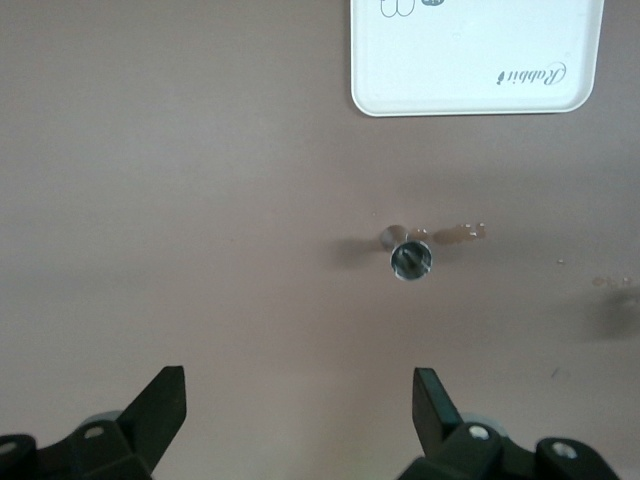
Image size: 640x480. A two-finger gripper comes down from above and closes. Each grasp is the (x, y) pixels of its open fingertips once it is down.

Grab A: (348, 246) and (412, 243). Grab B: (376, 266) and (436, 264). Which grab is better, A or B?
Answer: B

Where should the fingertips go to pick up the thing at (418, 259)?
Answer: [[384, 270], [429, 237]]

